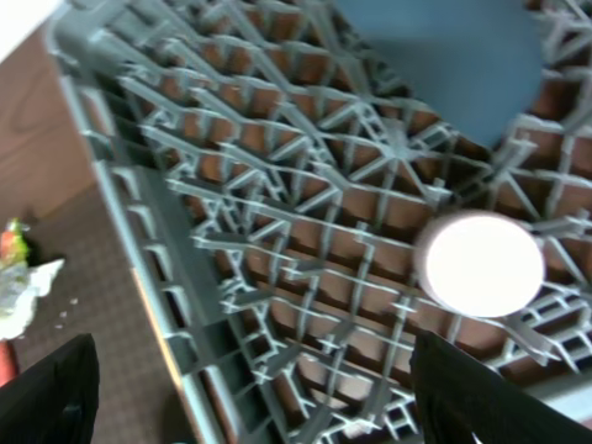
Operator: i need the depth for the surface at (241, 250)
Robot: 367 millimetres
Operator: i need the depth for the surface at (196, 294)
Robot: 341 millimetres
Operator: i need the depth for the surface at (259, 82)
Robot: 375 millimetres
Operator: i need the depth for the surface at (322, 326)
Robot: 349 millimetres
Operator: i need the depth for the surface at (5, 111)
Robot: 507 millimetres
